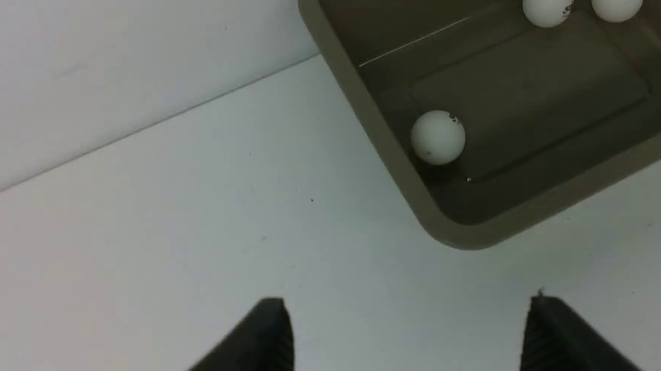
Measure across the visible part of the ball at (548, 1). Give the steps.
True size ~ 3.8 cm
Opposite edges: (523, 1), (573, 1)
Size in pixels = 573 - 523 = 50 px
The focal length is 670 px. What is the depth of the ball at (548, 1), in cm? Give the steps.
Distance = focal length * true size / size in pixels = 670 * 3.8 / 50 = 50.9 cm
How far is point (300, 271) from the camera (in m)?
0.462
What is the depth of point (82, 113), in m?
0.455
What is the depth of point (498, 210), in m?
0.486
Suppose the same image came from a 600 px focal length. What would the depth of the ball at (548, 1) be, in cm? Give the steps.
Distance = focal length * true size / size in pixels = 600 * 3.8 / 50 = 45.6 cm
